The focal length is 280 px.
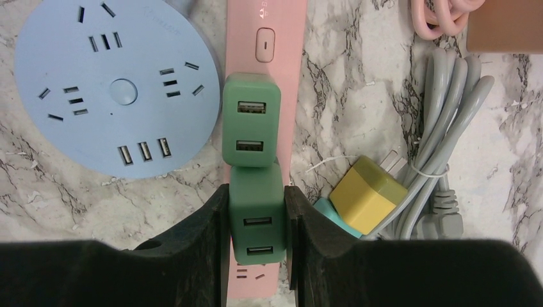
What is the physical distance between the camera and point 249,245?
0.127 metres

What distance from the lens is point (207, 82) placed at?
0.521 feet

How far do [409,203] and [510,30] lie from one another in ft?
0.426

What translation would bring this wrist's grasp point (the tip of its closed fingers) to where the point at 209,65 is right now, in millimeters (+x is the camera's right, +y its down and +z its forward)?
(-29, -69, 6)

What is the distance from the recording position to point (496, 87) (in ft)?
0.704

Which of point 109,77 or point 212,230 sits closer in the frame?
point 212,230

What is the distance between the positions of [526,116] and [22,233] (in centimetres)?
41.0

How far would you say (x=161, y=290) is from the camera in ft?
0.179

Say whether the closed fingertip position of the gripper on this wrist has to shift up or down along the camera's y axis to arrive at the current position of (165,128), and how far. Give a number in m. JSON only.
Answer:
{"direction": "up", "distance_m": 0.034}

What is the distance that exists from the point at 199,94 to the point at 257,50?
0.136ft

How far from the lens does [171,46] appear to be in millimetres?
150

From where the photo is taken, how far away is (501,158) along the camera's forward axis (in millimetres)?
239

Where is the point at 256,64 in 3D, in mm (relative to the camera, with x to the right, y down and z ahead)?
(-10, -52, 159)

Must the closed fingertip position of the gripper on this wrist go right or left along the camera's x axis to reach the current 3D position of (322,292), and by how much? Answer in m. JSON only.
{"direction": "right", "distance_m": 0.018}

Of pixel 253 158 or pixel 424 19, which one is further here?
pixel 424 19

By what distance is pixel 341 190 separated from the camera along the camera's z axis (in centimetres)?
21.5

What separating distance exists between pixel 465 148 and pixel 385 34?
0.122 metres

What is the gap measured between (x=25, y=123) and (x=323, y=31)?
206mm

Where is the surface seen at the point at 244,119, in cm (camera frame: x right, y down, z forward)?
(-1.3, -1.6, 12.4)

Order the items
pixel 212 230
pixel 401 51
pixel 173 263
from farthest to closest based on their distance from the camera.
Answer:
pixel 401 51
pixel 212 230
pixel 173 263

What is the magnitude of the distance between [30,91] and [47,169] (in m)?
0.069

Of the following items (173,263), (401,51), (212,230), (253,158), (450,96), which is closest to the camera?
(173,263)

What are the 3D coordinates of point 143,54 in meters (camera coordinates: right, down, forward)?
(-0.070, -0.055, 0.150)

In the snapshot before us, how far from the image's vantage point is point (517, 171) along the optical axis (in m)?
0.247

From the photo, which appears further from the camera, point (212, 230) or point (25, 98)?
point (25, 98)

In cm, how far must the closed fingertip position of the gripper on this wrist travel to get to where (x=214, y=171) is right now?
7.2

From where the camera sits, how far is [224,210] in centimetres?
12.0
